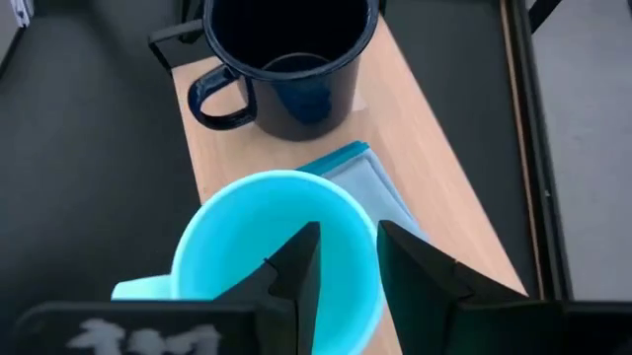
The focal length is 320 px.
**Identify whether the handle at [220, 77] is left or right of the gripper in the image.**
left

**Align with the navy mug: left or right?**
left

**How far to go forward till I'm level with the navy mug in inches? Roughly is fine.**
7 inches

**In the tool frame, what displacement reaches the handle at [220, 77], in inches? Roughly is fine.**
left by 3 inches, up by 2 inches, forward by 4 inches

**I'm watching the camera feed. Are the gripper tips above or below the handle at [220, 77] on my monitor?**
below

